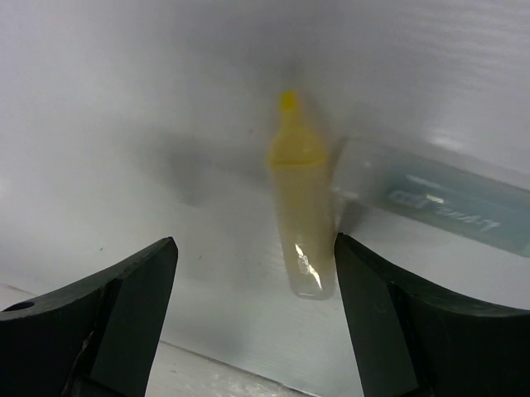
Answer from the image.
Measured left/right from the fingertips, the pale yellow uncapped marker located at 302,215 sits 2.1 centimetres to the right.
